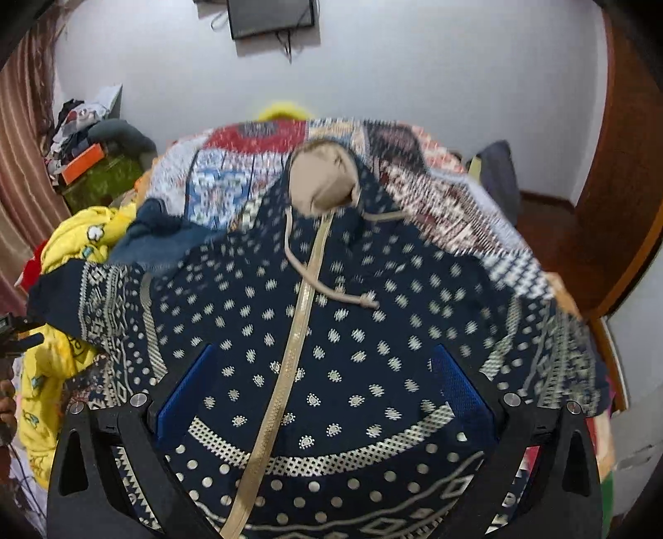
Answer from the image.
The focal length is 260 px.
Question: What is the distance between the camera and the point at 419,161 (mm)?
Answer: 480

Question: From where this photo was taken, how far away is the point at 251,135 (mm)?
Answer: 534

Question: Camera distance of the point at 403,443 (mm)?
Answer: 149

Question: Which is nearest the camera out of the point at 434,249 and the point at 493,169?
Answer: point at 434,249

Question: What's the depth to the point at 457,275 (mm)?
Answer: 236

